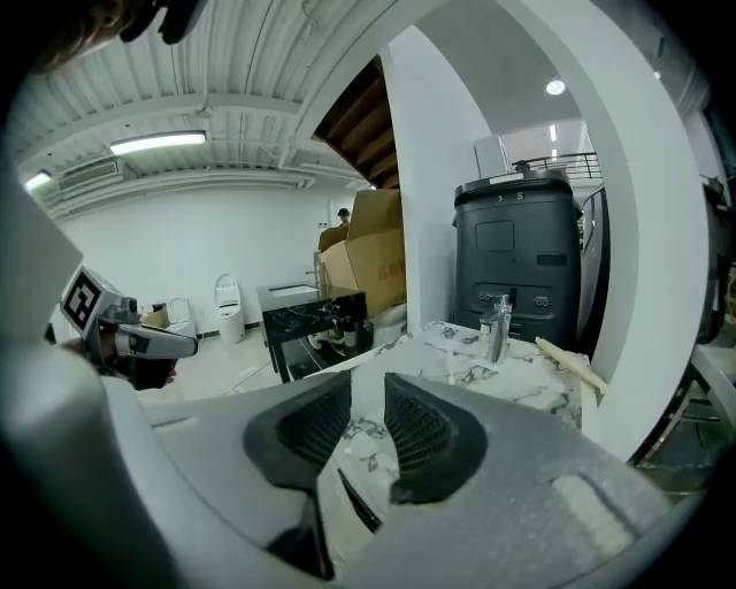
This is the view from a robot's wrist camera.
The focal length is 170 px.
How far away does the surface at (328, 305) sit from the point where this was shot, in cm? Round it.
78 centimetres
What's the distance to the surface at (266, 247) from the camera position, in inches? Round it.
107 inches
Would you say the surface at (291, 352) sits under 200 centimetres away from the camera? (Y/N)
Y
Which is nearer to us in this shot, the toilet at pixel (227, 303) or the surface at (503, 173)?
The surface at (503, 173)
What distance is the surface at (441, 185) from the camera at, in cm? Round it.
91 centimetres
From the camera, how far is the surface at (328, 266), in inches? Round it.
46 inches
